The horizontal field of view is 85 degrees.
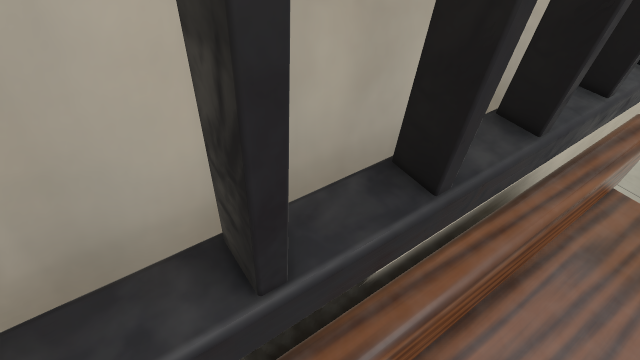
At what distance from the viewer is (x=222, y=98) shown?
14.7cm

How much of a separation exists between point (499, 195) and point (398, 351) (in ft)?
3.09

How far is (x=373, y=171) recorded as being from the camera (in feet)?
1.11

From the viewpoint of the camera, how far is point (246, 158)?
0.502ft

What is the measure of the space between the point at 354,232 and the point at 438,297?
0.987 ft

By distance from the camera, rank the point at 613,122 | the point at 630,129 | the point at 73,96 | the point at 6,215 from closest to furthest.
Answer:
the point at 73,96
the point at 6,215
the point at 630,129
the point at 613,122

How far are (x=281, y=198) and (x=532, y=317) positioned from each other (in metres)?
0.80

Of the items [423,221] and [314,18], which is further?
[314,18]

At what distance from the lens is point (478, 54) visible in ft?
0.78

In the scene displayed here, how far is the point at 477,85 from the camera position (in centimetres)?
24.6

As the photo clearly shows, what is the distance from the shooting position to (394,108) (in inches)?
20.96

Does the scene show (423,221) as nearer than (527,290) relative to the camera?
Yes

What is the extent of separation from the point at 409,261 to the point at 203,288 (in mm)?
928

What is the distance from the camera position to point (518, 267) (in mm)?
796

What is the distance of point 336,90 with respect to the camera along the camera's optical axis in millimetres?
435

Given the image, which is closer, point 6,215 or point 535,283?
point 6,215

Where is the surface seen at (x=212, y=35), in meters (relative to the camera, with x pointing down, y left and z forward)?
(-0.054, 0.040, 0.130)

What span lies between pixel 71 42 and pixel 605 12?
44.3cm

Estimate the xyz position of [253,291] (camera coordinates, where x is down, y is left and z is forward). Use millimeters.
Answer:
(77, 46, 239)

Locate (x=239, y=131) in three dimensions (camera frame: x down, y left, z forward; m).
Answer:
(-0.020, 0.033, 0.144)

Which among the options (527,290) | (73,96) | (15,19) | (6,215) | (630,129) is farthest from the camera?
(630,129)

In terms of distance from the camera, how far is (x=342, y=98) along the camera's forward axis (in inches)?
17.72

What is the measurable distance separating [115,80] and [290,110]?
18.4 cm
